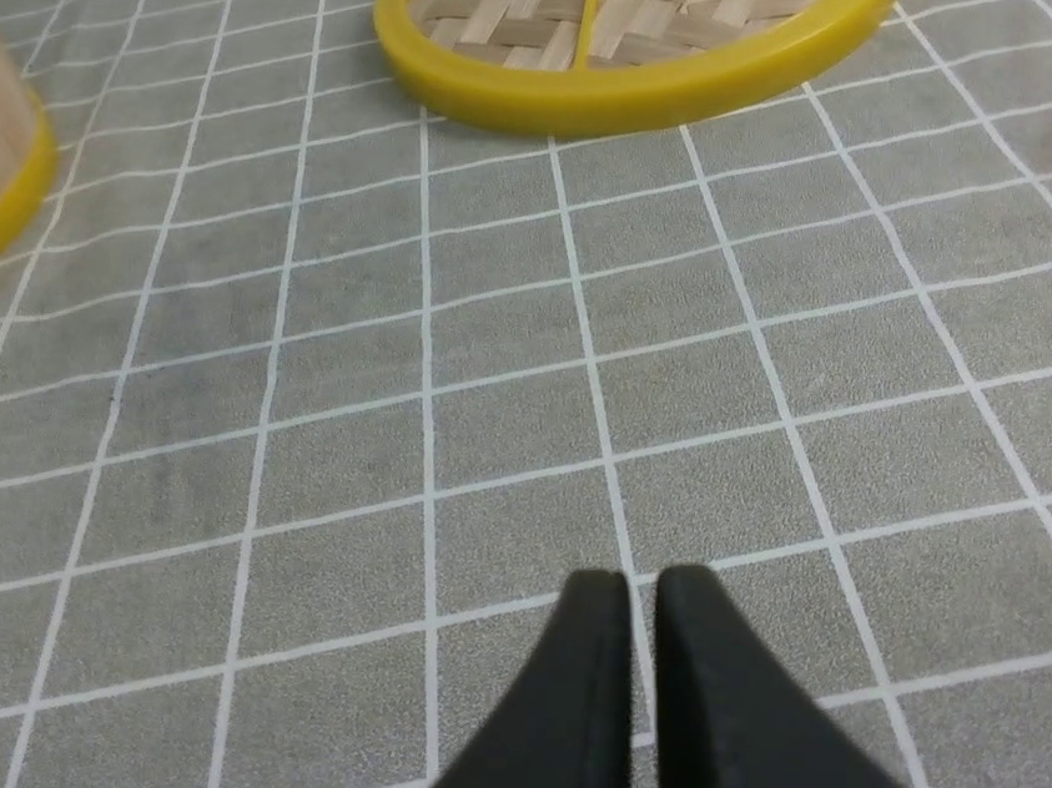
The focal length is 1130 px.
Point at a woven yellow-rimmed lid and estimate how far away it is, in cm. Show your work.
Position in the image: (602, 10)
Endpoints: (375, 12), (884, 12)
Span in pixels = 884 - 375 = 509 px
Actual span ≈ 21.4 cm
Distance = focal length × actual span / span in pixels = 1130 × 21.4 / 509 = 47.5 cm
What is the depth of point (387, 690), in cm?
25.9
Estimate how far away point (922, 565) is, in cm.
25.9
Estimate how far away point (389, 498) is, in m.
0.30
